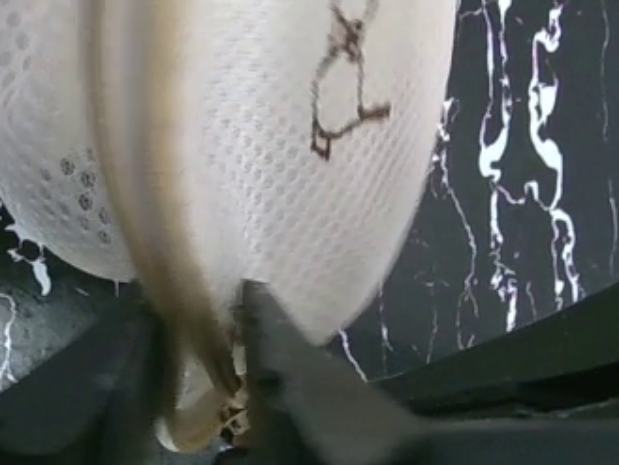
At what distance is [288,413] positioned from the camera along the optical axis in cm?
8.3

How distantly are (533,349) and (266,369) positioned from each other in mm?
67

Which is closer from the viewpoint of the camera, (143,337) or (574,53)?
(143,337)

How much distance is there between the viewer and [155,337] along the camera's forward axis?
126 mm

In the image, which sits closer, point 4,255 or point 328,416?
point 328,416

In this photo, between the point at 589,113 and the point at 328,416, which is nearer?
the point at 328,416

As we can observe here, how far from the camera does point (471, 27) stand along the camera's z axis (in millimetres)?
329

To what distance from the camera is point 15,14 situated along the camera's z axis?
118mm

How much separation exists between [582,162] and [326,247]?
27.5 cm

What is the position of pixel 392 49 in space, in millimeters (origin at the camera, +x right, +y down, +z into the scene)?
(18, -41, 166)

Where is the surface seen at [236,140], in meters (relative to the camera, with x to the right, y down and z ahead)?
(-0.014, -0.017, 0.135)

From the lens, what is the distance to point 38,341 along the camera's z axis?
218 millimetres

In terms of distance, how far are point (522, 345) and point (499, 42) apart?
0.23 metres

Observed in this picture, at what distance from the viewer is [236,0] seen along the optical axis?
0.415 feet

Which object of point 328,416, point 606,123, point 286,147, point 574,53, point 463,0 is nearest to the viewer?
point 328,416

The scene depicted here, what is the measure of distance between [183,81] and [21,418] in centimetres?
6.6

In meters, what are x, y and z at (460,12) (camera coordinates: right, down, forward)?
(0.064, -0.095, 0.323)

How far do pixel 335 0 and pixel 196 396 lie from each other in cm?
8.2

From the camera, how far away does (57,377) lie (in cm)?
8.9

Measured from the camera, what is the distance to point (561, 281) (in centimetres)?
40.1

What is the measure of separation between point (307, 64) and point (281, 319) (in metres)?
0.05

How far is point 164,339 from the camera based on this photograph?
0.13 m

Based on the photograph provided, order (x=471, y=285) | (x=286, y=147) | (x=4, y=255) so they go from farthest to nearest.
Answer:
1. (x=471, y=285)
2. (x=4, y=255)
3. (x=286, y=147)
